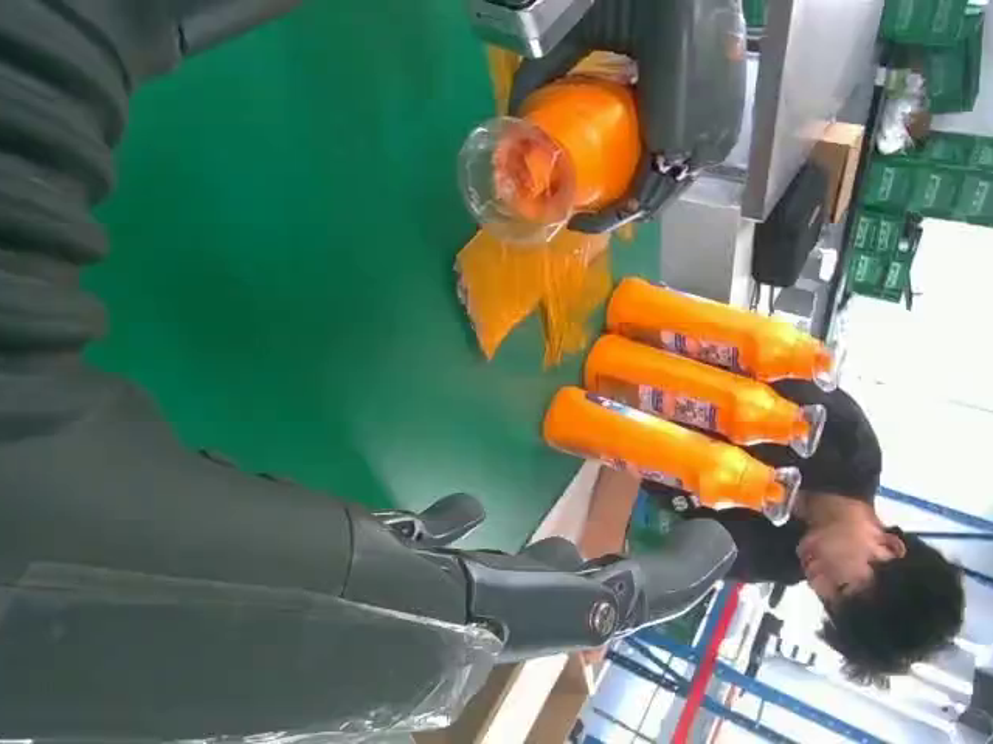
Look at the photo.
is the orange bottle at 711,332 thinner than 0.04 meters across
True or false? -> false
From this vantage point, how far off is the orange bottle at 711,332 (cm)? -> approximately 78.2 centimeters
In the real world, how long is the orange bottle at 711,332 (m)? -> approximately 0.271 meters
